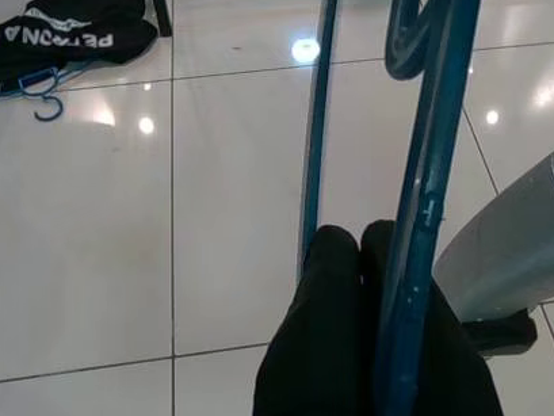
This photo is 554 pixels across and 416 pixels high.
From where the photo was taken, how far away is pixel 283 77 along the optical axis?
42.26 inches

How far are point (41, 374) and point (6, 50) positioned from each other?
620 mm

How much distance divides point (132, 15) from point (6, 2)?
11.19 inches

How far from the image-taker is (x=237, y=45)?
1.117m

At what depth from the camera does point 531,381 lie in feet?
2.566

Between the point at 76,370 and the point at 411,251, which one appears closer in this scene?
the point at 411,251

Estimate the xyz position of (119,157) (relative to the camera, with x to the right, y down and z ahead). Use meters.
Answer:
(-0.276, -0.089, 0.975)

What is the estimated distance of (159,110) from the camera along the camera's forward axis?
102.6cm

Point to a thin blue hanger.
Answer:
(424,179)

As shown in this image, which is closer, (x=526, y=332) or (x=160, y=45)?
(x=526, y=332)

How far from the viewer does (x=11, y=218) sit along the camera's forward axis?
36.23 inches

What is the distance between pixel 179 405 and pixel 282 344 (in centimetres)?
75.5

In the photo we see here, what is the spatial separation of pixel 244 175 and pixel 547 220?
659mm

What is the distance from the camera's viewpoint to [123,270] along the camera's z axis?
2.862 ft

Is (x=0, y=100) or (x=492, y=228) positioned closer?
(x=492, y=228)

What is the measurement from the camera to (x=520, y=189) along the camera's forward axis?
0.375 metres

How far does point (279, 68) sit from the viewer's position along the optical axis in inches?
42.74

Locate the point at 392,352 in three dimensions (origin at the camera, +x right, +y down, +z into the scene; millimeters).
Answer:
(13, 17, 63)
